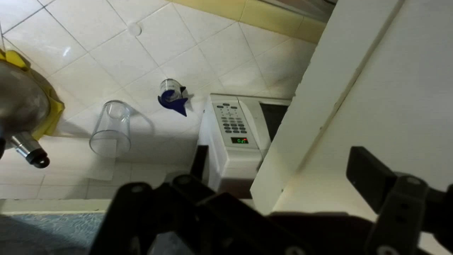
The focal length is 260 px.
Tell me the distance from the viewpoint to the pale painted cupboard door. (in m)
Answer: Roughly 0.309 m
Am I right that the small cylindrical container is wider than 0.1 m?
Answer: Nope
From this vantage point, how far off is the small cylindrical container? (in m)
Answer: Roughly 0.636 m
